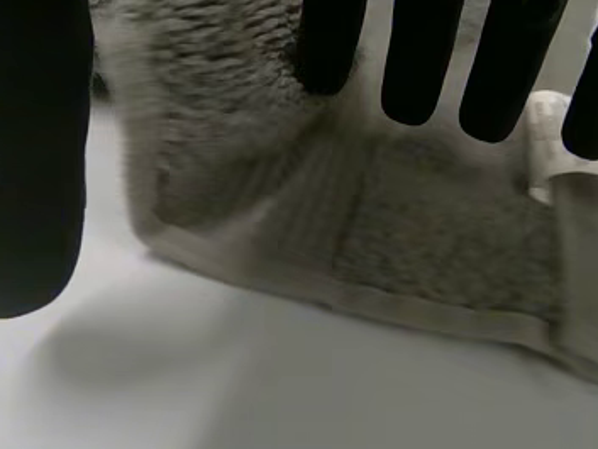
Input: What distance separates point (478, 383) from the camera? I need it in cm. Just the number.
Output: 13.6
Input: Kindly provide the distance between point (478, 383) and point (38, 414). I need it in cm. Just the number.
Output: 8.7
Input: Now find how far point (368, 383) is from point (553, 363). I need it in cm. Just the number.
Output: 4.3
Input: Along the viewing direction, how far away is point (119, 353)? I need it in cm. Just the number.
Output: 13.3
